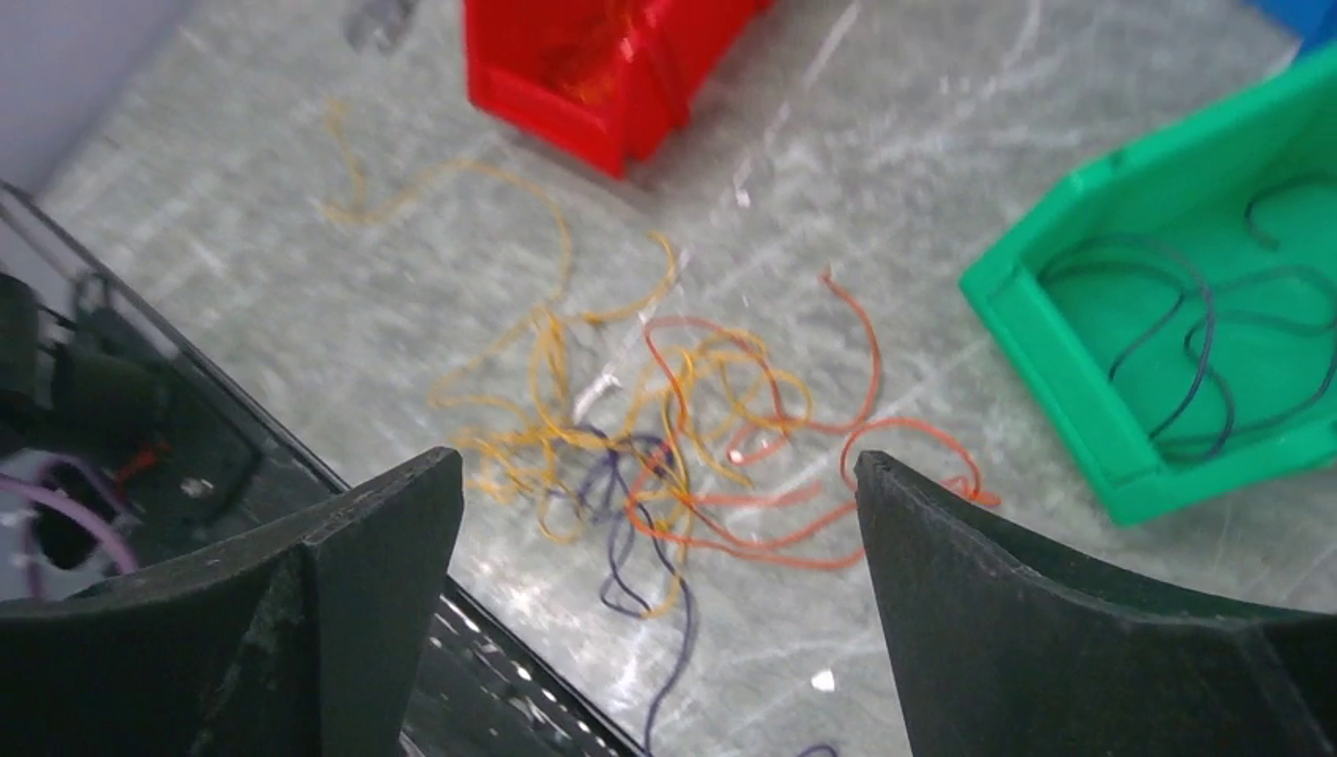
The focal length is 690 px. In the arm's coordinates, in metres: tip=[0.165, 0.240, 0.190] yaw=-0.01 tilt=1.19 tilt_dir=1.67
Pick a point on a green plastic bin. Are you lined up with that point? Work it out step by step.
Green plastic bin: at (1158, 201)
Spot straight below the gripper: (780, 530)
Offset right in the image ≈ 0.169 m
Offset up in the image ≈ 0.128 m
Image right, in the arm's axes = (cos(yaw), sin(yaw)) = (cos(-0.01), sin(-0.01)) = (1.000, -0.010)
Image up, in the arm's axes = (-sin(yaw), cos(yaw)) = (0.010, 1.000)
Move = offset right × image right + offset up × image up = 0.169 × (1.000, -0.010) + 0.128 × (0.010, 1.000) = (0.170, 0.126) m
New position = tip + move = (0.165, 0.240) + (0.170, 0.126) = (0.335, 0.366) m
Distance to move = √(0.170² + 0.126²) = 0.212 m
Lined up (within 0.02 m)? 0.212 ≥ 0.02, so no
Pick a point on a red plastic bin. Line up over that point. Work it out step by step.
Red plastic bin: at (587, 67)
Spot straight below the gripper: (780, 530)
Offset right in the image ≈ -0.106 m
Offset up in the image ≈ 0.283 m
Image right, in the arm's axes = (cos(yaw), sin(yaw)) = (cos(-0.01), sin(-0.01)) = (1.000, -0.010)
Image up, in the arm's axes = (-sin(yaw), cos(yaw)) = (0.010, 1.000)
Move = offset right × image right + offset up × image up = -0.106 × (1.000, -0.010) + 0.283 × (0.010, 1.000) = (-0.103, 0.284) m
New position = tip + move = (0.165, 0.240) + (-0.103, 0.284) = (0.062, 0.524) m
Distance to move = √((-0.103)² + 0.284²) = 0.302 m
Lined up already (within 0.02 m)? 0.302 ≥ 0.02, so no
